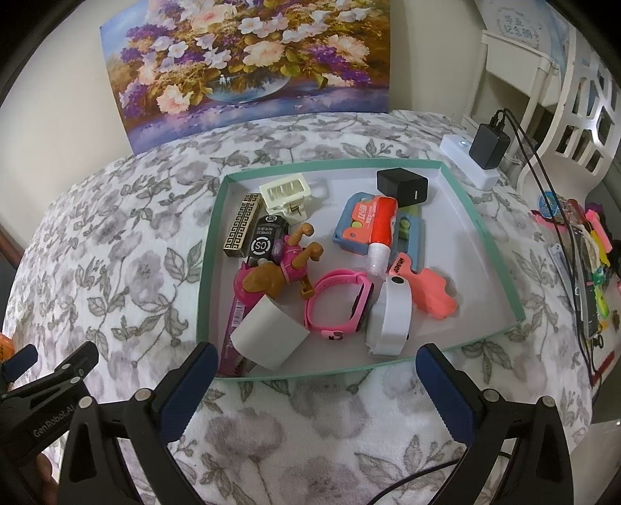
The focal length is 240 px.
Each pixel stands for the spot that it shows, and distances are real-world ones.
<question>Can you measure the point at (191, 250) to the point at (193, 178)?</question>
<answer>approx 5.6 inches</answer>
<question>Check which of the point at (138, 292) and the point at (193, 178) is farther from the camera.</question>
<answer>The point at (193, 178) is farther.</answer>
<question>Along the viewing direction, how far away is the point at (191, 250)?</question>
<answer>About 9.7 inches from the camera.</answer>
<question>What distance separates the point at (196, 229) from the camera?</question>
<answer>Depth: 10.3 inches.</answer>
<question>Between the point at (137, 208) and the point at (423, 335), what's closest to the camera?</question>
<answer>That would be the point at (423, 335).</answer>
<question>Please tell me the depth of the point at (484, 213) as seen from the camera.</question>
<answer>Depth: 10.3 inches.</answer>
